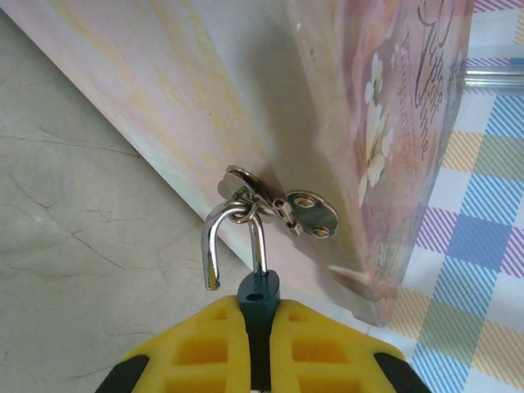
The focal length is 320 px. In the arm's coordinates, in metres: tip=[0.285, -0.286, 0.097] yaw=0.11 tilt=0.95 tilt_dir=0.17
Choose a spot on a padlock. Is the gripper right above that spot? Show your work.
Padlock: at (259, 295)
Going straight down, the gripper lands at: (110, 241)
Gap right in the picture ≈ -0.003 m
Gap up in the picture ≈ 0.012 m, ignoring height (the point only appears below the landing spot because of the viewpoint)
Picture right, in the arm's axes = (cos(yaw), sin(yaw)) = (cos(0.11), sin(0.11)) = (0.994, 0.110)
Picture up, in the arm's axes = (-sin(yaw), cos(yaw)) = (-0.110, 0.994)
Move = gap right × picture right + gap up × picture up = -0.003 × (0.994, 0.110) + 0.012 × (-0.110, 0.994) = (-0.004, 0.012) m
Goal = tip + move = (0.285, -0.286) + (-0.004, 0.012) = (0.281, -0.274) m
Distance to move = √((-0.004)² + 0.012²) = 0.013 m
Lined up (within 0.02 m)? 0.013 < 0.02, so yes
